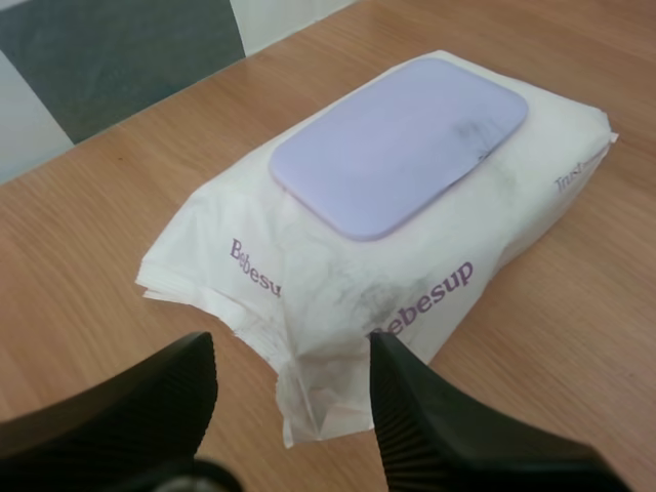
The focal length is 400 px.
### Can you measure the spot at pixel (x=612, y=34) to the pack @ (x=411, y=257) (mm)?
336

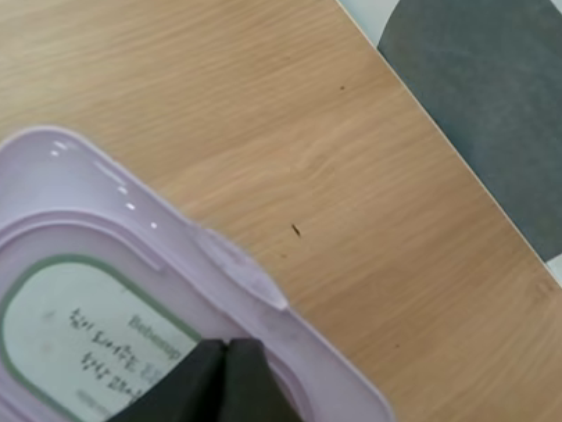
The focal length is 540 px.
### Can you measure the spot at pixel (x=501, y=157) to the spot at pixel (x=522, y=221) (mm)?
36

